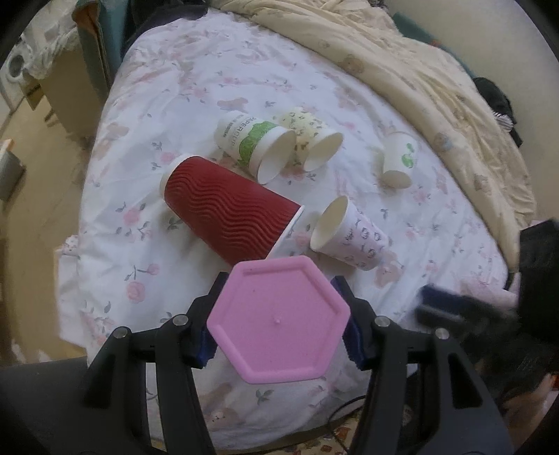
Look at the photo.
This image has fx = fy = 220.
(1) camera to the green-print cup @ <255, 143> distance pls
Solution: 8.3 inches
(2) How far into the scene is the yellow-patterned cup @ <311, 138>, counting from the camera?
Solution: 9.5 inches
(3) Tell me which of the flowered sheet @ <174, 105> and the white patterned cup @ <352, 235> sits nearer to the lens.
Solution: the white patterned cup
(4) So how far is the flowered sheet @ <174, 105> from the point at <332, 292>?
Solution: 12.8 inches
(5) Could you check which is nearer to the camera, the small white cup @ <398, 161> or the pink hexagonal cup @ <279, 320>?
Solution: the pink hexagonal cup
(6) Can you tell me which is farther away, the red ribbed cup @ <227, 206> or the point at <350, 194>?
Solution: the point at <350, 194>
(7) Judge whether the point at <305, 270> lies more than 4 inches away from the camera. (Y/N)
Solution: N
